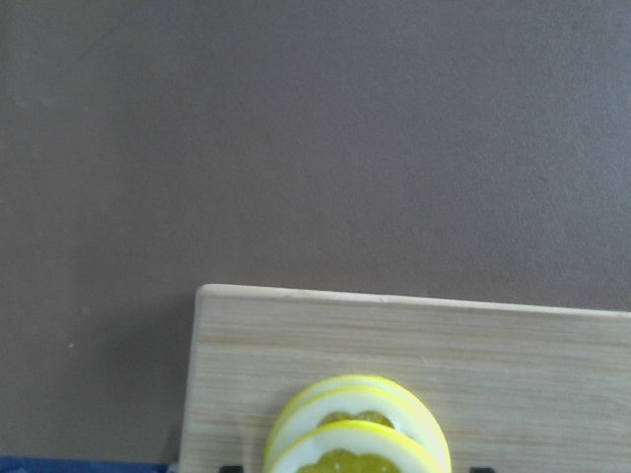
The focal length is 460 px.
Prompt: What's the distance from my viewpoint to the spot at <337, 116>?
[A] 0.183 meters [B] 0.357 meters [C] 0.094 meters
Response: A

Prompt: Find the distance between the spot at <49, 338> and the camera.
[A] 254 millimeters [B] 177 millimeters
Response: B

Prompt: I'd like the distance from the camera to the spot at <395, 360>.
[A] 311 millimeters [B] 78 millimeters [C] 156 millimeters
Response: C

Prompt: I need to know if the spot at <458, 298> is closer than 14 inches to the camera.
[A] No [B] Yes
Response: B

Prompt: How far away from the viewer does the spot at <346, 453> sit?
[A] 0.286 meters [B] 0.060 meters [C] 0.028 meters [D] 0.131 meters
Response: D

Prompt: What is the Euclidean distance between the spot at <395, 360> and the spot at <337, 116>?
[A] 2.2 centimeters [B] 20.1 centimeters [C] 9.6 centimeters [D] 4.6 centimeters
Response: C

